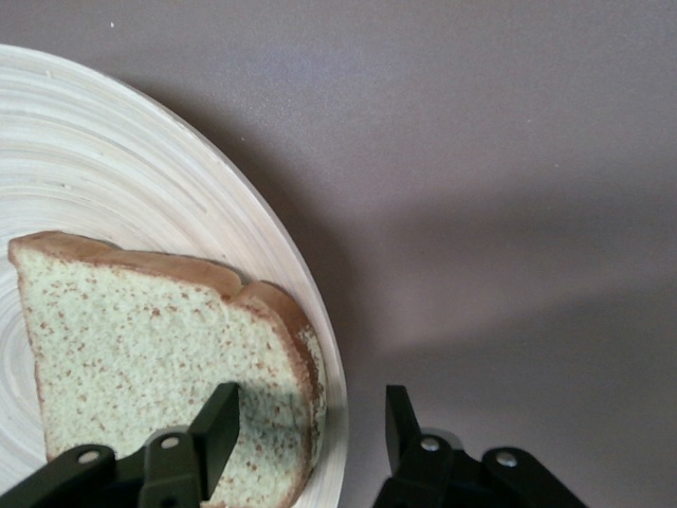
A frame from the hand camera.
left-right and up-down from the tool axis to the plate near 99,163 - Left by 87 mm, up by 96 mm.
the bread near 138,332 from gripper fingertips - 76 mm.
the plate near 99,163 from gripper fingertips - 131 mm.
